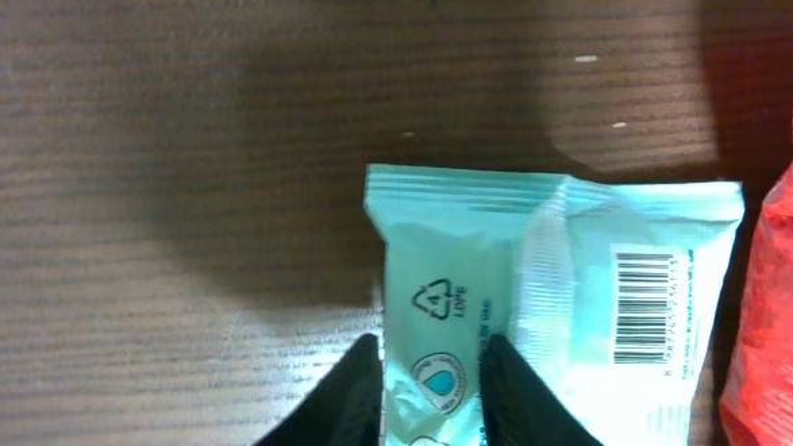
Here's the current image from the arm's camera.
Relative to the barcode, is the gripper on the right or the left in this photo?
Answer:
Left.
If the robot's other arm moved the package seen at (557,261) into line with this gripper, toward which side of the image would it move it?
Answer:
Left.
Will the fingertips go beyond the barcode if the gripper is pushed forward 3 cm? True or false?
Answer:
True.
